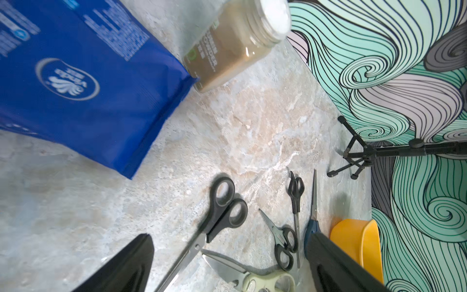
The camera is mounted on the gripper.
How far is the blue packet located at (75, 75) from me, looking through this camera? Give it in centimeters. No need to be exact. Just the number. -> 10
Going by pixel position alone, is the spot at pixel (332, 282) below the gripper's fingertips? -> yes
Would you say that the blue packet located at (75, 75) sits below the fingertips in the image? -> no
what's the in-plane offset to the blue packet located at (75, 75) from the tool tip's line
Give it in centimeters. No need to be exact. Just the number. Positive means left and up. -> [+10, +8]
